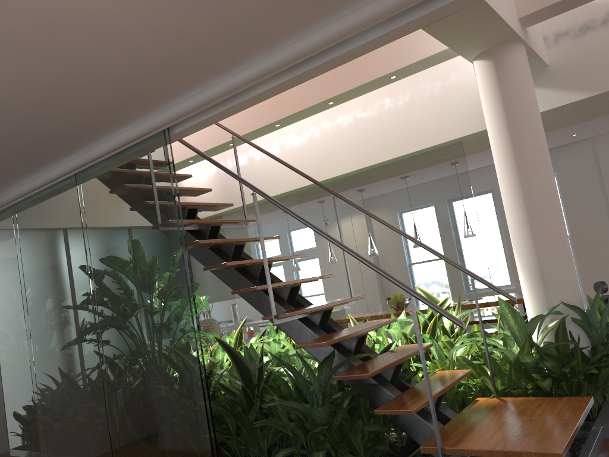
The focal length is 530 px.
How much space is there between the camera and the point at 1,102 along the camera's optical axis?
7.72 ft

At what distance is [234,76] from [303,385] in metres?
1.55

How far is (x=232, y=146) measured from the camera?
497 cm

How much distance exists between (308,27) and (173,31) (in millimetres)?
544

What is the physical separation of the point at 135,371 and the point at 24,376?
146 cm

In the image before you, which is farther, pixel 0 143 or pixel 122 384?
pixel 122 384

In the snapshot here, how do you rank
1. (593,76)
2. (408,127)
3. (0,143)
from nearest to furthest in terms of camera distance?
(0,143) < (593,76) < (408,127)

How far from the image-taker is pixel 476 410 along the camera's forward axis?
8.84 feet

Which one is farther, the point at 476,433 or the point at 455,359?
the point at 455,359

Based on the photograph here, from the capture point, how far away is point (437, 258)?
458 cm

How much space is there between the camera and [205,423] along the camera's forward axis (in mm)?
2767

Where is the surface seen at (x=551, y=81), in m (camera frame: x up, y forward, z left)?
(1.08, 3.88, -1.81)

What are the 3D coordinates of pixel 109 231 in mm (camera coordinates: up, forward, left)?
(-16, 3243, 1198)

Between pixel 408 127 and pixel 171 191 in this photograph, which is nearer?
pixel 171 191

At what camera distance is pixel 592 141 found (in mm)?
7918

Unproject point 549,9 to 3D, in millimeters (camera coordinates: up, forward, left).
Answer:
(1341, 3226, -1497)

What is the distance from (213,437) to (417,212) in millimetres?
2717

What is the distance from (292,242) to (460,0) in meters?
3.74

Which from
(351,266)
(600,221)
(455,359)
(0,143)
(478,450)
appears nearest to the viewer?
(478,450)

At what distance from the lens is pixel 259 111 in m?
4.56

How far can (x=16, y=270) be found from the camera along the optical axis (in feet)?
13.2

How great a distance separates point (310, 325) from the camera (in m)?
3.00

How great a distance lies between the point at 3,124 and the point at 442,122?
126 inches
